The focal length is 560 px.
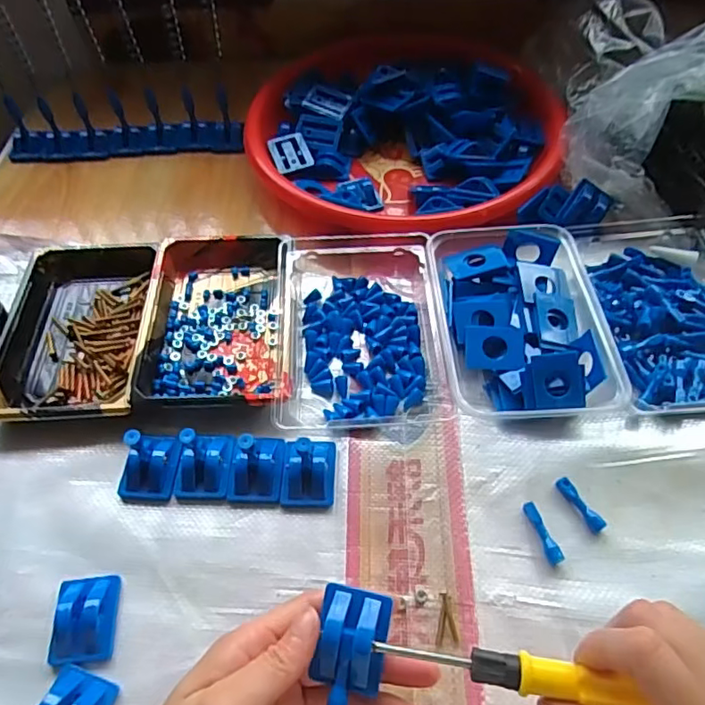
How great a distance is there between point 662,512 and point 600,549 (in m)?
0.049

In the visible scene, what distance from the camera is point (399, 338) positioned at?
0.426m

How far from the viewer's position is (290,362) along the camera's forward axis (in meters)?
0.408

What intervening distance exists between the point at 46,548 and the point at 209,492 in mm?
103

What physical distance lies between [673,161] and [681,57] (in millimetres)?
82

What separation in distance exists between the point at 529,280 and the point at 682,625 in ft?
0.806

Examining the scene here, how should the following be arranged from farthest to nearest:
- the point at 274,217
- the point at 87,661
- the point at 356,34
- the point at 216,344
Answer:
the point at 356,34
the point at 274,217
the point at 216,344
the point at 87,661

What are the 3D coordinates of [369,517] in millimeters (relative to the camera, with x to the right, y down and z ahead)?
(11, 103, 354)

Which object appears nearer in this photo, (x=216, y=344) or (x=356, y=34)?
(x=216, y=344)

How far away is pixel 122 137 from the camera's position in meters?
0.587

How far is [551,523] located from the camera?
0.348 metres

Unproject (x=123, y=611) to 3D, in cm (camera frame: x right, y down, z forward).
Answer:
(-13.2, 15.0, 32.6)

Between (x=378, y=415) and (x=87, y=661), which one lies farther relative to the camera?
(x=378, y=415)

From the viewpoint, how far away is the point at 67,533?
35.5cm

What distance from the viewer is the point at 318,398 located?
1.325 ft

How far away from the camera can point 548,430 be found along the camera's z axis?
38.8 centimetres

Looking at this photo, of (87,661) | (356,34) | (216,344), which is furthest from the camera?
(356,34)

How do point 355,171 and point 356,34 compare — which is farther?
point 356,34

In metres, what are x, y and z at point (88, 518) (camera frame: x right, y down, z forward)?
(-0.169, 0.106, 0.361)

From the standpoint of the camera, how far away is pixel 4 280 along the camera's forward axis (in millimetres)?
492

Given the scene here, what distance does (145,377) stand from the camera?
0.398 m

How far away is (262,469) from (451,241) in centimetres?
23.1

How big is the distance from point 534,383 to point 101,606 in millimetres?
295
